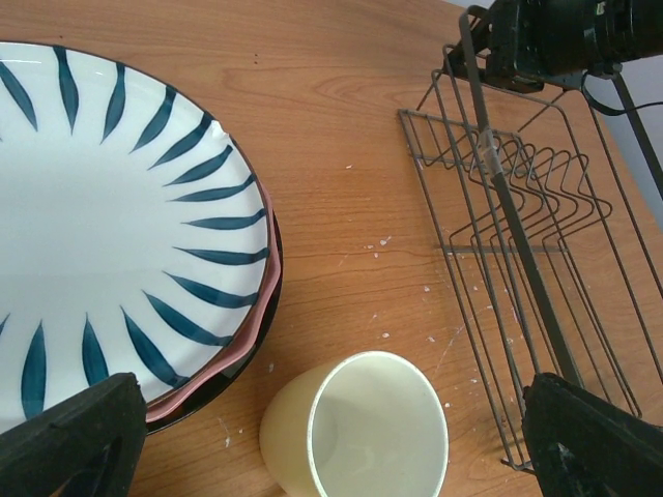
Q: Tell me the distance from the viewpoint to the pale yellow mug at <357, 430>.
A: 0.268 m, roughly.
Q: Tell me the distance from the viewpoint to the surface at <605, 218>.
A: 0.578 m, roughly.
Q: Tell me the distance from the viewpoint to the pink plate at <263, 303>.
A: 0.225 m, roughly.
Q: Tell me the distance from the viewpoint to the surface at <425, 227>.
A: 0.405 m, roughly.
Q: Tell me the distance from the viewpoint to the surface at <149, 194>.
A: 0.226 m, roughly.
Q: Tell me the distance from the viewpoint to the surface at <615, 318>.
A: 0.506 m, roughly.
